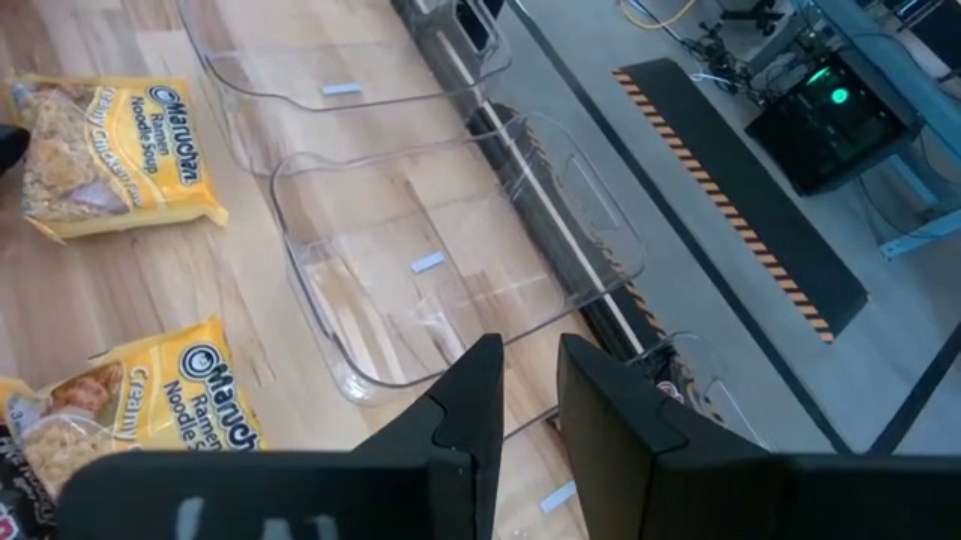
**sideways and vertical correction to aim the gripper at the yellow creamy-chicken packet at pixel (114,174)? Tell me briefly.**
Roughly 280 millimetres to the left and 1 millimetre up.

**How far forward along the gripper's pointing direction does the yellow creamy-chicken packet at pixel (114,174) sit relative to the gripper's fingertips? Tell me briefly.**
Approx. 244 millimetres.

